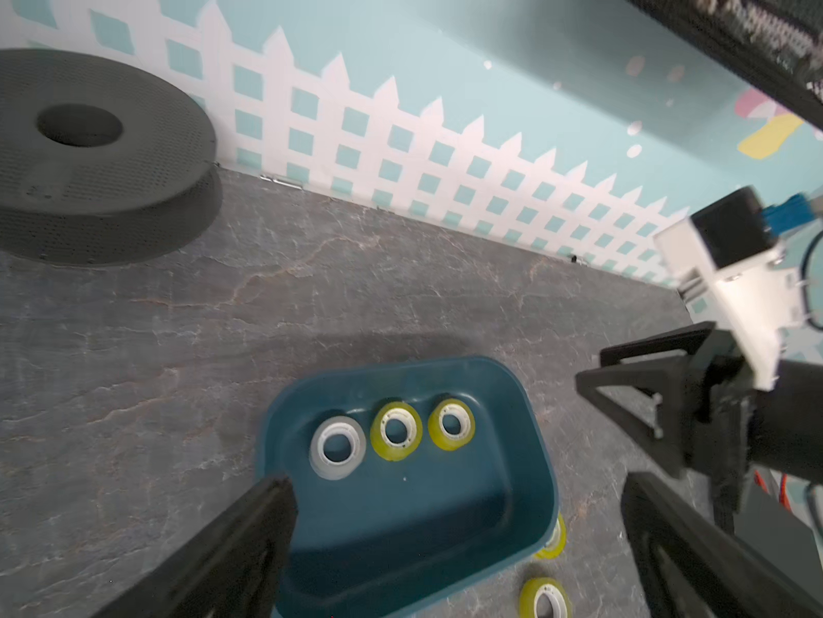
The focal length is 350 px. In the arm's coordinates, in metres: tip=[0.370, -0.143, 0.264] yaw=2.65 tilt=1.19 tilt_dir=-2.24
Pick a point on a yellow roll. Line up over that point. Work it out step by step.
Yellow roll: at (542, 586)
Going straight down, the gripper lands at: (326, 563)
Gap right in the image: about 0.195 m
Gap up in the image: about -0.012 m
Image right, in the arm's axes = (cos(yaw), sin(yaw)) = (cos(2.65), sin(2.65)) = (-0.882, 0.472)
Image up, in the arm's axes = (-sin(yaw), cos(yaw)) = (-0.472, -0.882)
Move = gap right * image right + gap up * image up = 0.195 * (-0.882, 0.472) + (-0.012) * (-0.472, -0.882) = (-0.166, 0.103) m
Goal = tip + move = (0.370, -0.143) + (-0.166, 0.103) = (0.204, -0.040) m
Distance to move = sqrt((-0.166)^2 + 0.103^2) = 0.195 m
Lined up to begin with (within 0.02 m)? 0.195 >= 0.02, so no
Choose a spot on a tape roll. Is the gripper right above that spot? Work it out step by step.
Tape roll: at (453, 408)
Going straight down, the gripper lands at: (326, 563)
Gap right in the image: about 0.103 m
Gap up in the image: about 0.129 m
Image right, in the arm's axes = (cos(yaw), sin(yaw)) = (cos(2.65), sin(2.65)) = (-0.882, 0.472)
Image up, in the arm's axes = (-sin(yaw), cos(yaw)) = (-0.472, -0.882)
Move = gap right * image right + gap up * image up = 0.103 * (-0.882, 0.472) + 0.129 * (-0.472, -0.882) = (-0.152, -0.065) m
Goal = tip + move = (0.370, -0.143) + (-0.152, -0.065) = (0.218, -0.208) m
Distance to move = sqrt((-0.152)^2 + (-0.065)^2) = 0.165 m
Lined up (within 0.02 m)? 0.165 >= 0.02, so no
